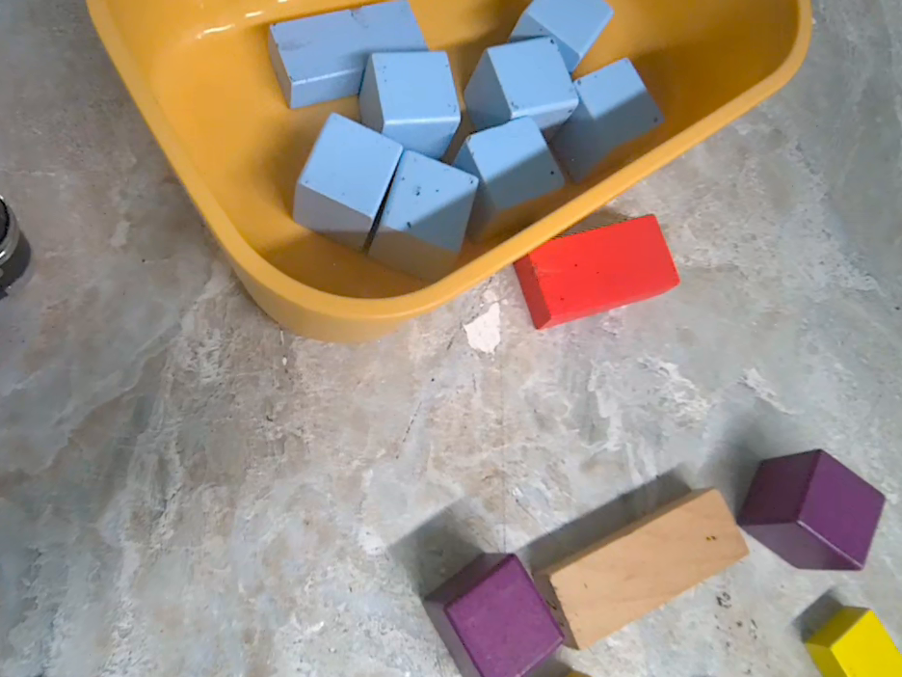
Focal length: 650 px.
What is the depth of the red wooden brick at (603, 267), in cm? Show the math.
Physical size ≈ 6.3 cm
Endpoints: (523, 291), (668, 249)
Size in pixels = √((668 - 523)² + (291 - 249)²) = 151 px
Distance from the camera = focal length · physical size / size in pixels = 650 · 6.3 / 151 = 27.1 cm
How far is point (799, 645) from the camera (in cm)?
24.5
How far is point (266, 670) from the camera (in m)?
0.213
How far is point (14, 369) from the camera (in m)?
0.225
